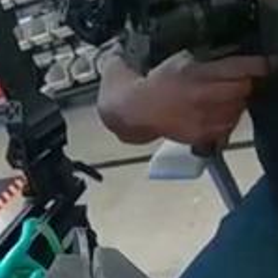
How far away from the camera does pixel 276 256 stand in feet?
2.785

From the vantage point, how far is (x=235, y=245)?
0.891 m

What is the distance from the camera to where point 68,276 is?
9.0 cm

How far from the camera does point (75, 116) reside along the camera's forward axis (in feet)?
12.052

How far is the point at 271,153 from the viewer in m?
0.853

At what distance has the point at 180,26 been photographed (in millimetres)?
526
